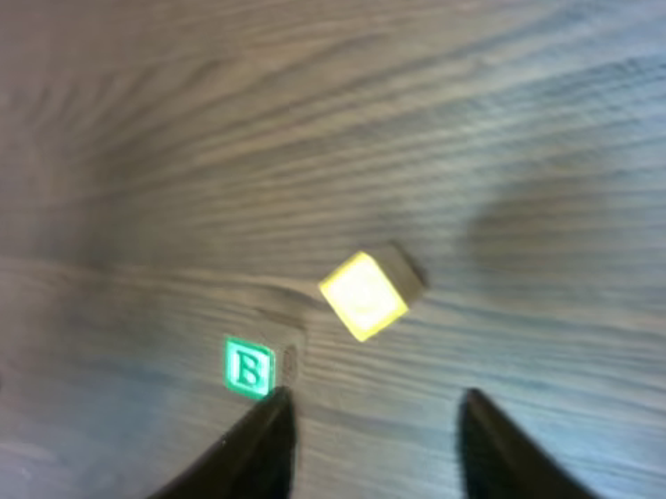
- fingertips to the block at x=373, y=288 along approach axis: 3.8 inches
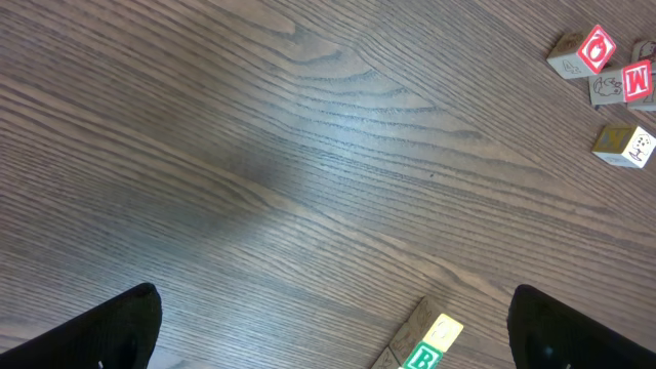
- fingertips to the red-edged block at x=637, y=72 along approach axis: 9.1 inches
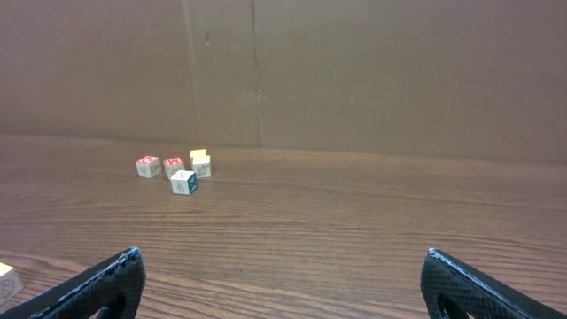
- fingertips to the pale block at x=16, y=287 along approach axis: 5.9 inches
